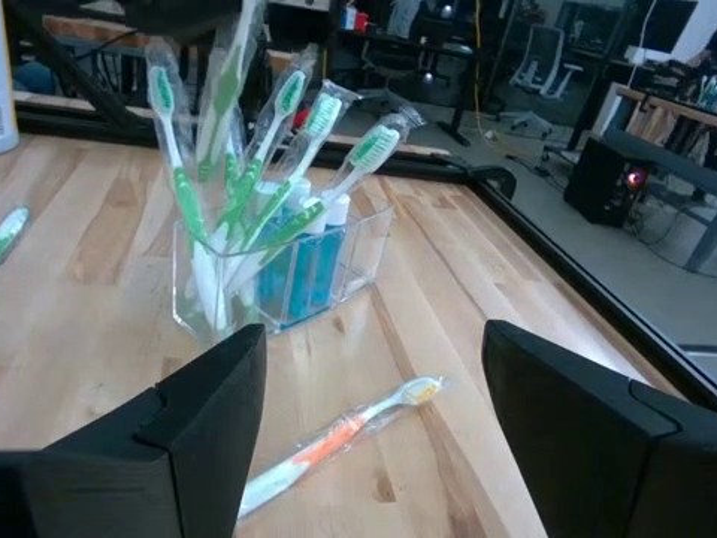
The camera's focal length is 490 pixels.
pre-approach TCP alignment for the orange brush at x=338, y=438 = 0.4 inches to the left / 5.4 inches down.
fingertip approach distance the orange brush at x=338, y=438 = 5.3 inches.
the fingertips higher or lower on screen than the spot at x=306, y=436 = Higher.
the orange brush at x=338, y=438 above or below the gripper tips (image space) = Below.
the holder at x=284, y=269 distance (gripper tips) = 9.0 inches.
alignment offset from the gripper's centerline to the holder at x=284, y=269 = 1.8 inches to the left / 2.5 inches down.
